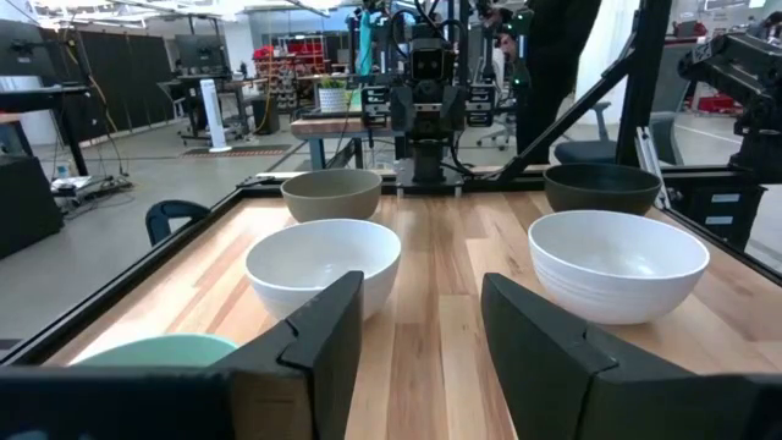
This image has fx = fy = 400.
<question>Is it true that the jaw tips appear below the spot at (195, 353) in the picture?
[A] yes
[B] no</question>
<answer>B</answer>
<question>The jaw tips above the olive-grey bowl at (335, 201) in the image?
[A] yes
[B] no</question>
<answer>B</answer>
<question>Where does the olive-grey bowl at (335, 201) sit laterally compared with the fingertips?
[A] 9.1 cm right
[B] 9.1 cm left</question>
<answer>B</answer>
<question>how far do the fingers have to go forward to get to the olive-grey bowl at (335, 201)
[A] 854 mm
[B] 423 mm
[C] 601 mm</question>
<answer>B</answer>
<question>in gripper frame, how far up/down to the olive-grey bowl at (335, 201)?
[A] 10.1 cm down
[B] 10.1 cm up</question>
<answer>A</answer>
